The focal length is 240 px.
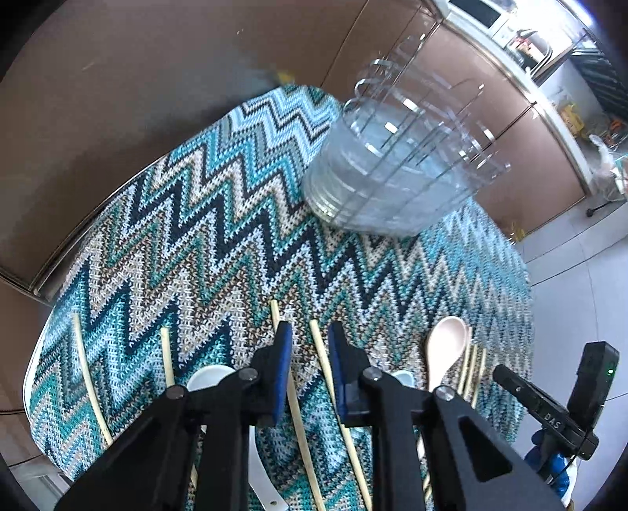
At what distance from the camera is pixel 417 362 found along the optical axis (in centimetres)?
19.3

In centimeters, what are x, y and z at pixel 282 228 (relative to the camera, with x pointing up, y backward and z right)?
(3.0, -19.6, -2.3)

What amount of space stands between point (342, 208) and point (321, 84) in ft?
1.168

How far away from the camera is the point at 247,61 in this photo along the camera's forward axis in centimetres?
19.6

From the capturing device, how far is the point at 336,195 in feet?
0.586

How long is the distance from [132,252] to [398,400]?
0.186m

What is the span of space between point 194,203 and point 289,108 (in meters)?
0.187

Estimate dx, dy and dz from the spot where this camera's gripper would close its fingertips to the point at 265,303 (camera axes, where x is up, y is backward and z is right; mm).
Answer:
(7, -38, -32)

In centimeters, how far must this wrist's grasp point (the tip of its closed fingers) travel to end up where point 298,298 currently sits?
5.0

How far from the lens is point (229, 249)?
6.82 inches

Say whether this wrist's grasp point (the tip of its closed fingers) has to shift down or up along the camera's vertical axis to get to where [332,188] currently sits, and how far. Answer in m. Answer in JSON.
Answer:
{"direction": "up", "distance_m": 0.093}

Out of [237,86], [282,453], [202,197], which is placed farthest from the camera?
[237,86]

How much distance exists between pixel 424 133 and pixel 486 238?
0.310 metres

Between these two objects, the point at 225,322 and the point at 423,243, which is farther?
the point at 423,243

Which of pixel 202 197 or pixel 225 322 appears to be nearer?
pixel 225 322

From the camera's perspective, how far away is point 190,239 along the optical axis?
0.165m

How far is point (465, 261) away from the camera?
0.897 ft

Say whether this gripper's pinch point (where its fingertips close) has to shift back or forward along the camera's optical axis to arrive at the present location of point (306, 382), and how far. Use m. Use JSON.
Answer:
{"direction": "forward", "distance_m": 0.027}

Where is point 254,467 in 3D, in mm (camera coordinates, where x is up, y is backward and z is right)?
(-132, -112, -36)

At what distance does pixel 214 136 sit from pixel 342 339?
22.0cm

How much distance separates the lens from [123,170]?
0.178 m

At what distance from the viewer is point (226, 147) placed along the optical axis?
204mm

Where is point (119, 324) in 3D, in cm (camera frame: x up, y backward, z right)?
(-4.1, -12.4, -13.2)

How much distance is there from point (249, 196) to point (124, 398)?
0.187m

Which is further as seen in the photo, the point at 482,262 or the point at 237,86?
the point at 482,262

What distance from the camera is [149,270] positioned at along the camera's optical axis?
14.5cm

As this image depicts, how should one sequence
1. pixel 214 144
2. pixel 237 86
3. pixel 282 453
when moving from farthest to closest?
pixel 237 86 → pixel 214 144 → pixel 282 453
